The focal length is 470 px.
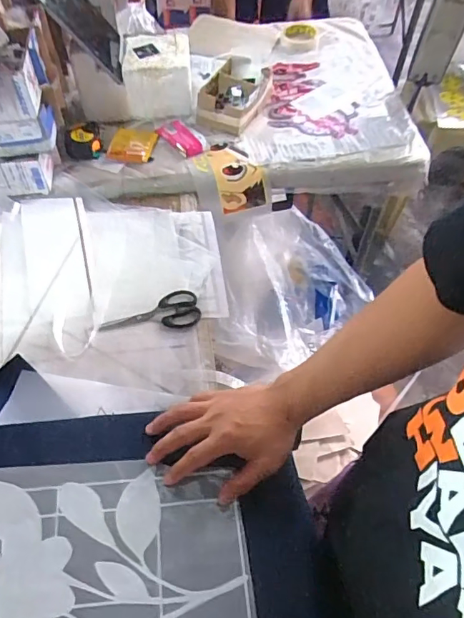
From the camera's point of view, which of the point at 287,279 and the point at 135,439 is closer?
the point at 135,439

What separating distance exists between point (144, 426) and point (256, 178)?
620mm

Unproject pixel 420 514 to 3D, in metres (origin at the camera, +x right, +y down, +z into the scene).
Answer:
(0.128, 0.143, 0.329)

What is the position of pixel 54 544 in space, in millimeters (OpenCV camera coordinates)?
(-184, 244, 454)

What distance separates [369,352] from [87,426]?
32.2 centimetres

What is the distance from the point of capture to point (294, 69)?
124.8cm

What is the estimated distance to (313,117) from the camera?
1.119 metres

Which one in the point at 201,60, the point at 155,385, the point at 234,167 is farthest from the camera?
the point at 201,60

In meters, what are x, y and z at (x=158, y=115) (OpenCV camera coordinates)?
(-0.172, -0.427, 1.084)

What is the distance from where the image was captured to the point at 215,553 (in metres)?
0.462

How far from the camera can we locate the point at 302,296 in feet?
4.429

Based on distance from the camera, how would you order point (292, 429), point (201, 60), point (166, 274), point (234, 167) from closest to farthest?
point (292, 429), point (166, 274), point (234, 167), point (201, 60)

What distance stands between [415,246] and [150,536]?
73.94 inches

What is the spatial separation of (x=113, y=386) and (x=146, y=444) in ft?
0.689

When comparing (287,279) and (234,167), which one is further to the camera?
(287,279)

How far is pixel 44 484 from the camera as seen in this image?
488 millimetres

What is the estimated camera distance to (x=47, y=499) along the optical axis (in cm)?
48.0

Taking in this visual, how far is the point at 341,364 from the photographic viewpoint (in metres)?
0.474

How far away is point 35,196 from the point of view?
931 mm

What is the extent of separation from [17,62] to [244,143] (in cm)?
46.1

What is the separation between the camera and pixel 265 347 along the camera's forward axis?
3.979ft

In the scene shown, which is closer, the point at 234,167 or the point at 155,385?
the point at 155,385

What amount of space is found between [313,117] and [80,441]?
90.3 centimetres
